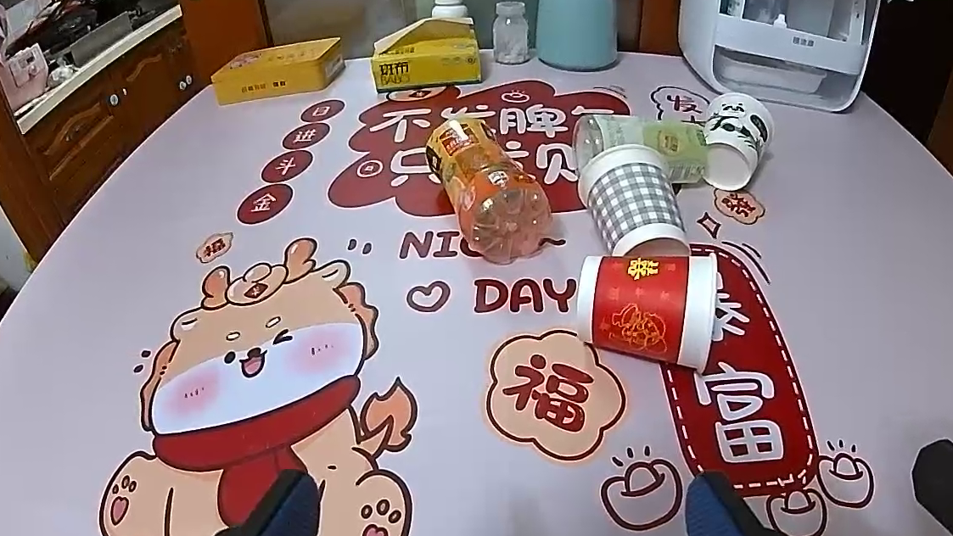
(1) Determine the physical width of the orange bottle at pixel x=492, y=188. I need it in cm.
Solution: The orange bottle at pixel x=492, y=188: about 5.7 centimeters.
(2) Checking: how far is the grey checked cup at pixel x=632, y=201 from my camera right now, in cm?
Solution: The camera is 33.2 centimeters from the grey checked cup at pixel x=632, y=201.
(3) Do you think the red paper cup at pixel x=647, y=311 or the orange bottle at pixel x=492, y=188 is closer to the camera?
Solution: Should be the red paper cup.
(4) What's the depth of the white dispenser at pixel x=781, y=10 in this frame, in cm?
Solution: Roughly 49.7 centimeters.
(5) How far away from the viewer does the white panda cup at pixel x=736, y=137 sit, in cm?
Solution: Depth: 40.4 centimeters.
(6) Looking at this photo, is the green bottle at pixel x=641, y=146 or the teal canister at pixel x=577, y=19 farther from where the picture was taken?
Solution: the teal canister
